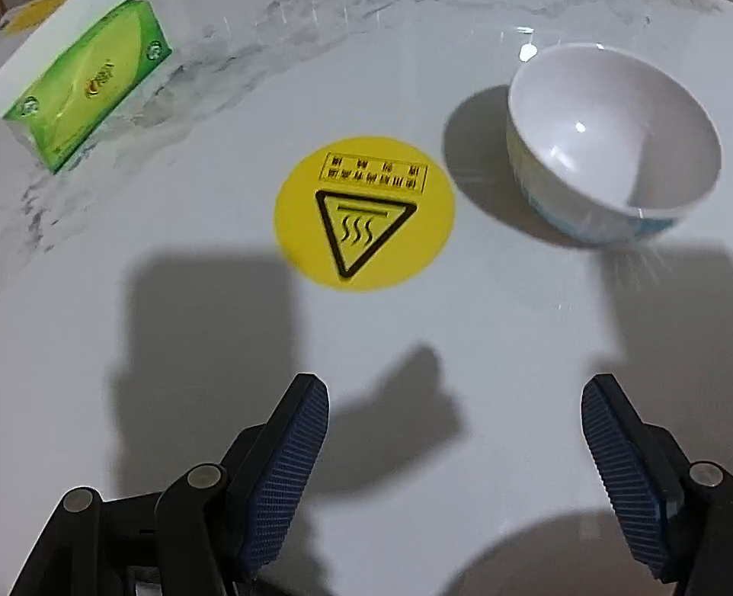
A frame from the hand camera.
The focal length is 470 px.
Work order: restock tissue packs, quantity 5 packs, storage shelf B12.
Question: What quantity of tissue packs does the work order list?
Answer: 5 packs

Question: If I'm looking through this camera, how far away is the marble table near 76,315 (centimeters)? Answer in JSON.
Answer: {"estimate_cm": 24.3}

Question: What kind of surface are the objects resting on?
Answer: They are on a glossy white tabletop with grey marble-like veining.

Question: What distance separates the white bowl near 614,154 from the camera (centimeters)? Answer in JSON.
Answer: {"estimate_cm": 25.0}

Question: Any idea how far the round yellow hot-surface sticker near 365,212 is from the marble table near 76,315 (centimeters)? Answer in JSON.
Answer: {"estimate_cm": 18.5}

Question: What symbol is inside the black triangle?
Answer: Three wavy lines beside a straight bar

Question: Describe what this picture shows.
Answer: A gripper's two dark fingers reach over a shiny pale table holding a white bowl, a green tissue pack and a round yellow heat-warning sticker.

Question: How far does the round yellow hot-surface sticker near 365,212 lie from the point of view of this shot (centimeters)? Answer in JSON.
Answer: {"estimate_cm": 25.0}

